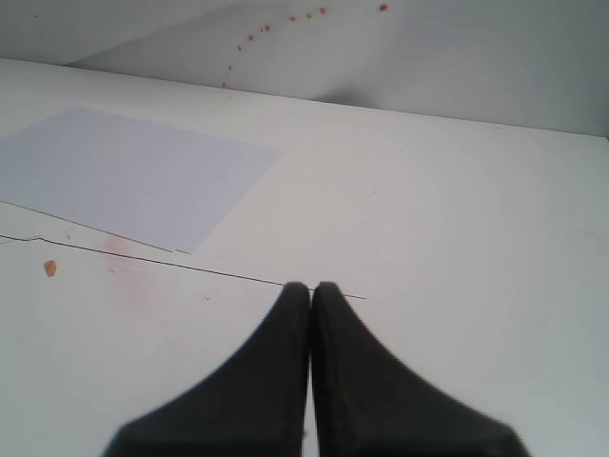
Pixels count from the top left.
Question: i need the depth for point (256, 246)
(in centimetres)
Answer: About 41.6cm

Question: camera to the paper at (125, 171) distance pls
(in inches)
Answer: About 20.0in

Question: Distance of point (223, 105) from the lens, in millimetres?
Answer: About 671mm

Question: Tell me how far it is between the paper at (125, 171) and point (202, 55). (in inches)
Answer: About 10.9in

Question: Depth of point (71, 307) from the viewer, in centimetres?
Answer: About 34.6cm

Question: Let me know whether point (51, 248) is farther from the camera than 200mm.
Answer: Yes

